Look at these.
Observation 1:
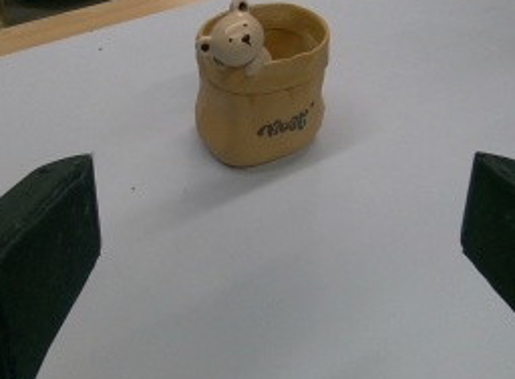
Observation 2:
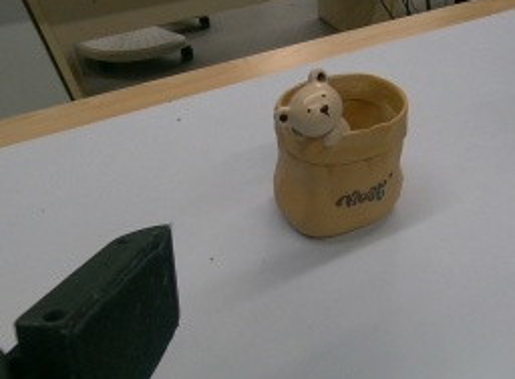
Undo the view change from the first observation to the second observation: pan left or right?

right

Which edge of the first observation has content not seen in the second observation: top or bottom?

bottom

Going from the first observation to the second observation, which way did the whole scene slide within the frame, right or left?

right

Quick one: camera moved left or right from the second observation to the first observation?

right

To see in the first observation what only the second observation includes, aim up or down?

up

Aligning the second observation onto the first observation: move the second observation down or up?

up

